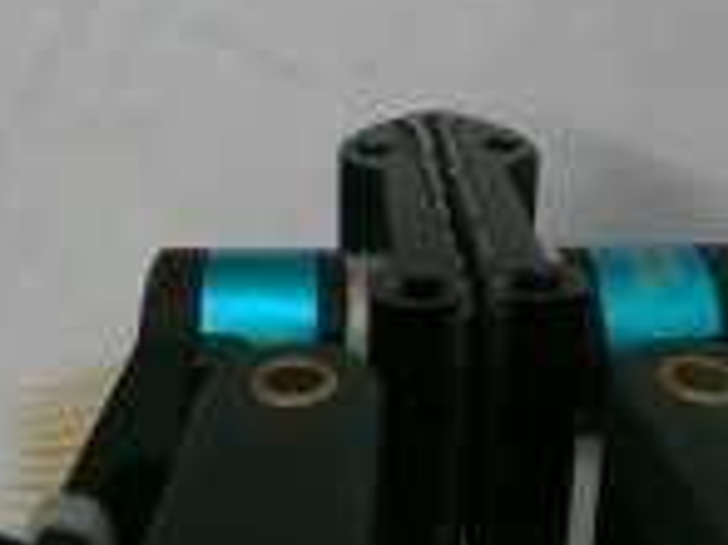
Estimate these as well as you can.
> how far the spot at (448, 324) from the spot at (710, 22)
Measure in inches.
2.6
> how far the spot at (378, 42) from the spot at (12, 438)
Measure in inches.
3.3
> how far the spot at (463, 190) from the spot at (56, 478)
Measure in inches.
4.1
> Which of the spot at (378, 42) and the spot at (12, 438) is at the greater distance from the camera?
spot at (12, 438)
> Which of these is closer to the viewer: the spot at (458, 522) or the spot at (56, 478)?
spot at (458, 522)
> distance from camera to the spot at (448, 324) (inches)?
2.4
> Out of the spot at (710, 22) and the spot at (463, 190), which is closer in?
spot at (463, 190)
